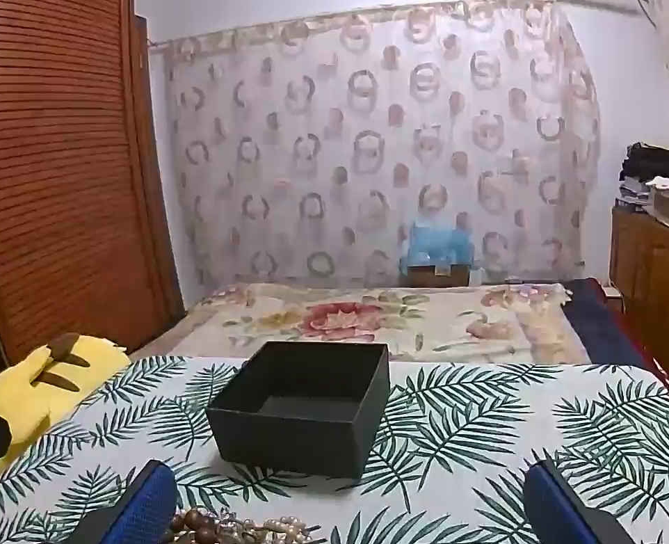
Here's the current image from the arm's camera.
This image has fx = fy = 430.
The spot at pixel [293, 97] has a depth from the camera of 7.1 ft.
The camera sees the spot at pixel [35, 403] at a depth of 1.9 ft.
The estimated depth of the spot at pixel [185, 118] from the camera is 7.4 ft.
The spot at pixel [246, 33] appears at a camera distance of 6.9 ft.
The spot at pixel [35, 403] lies at a distance from the spot at pixel [246, 33] of about 7.1 ft.
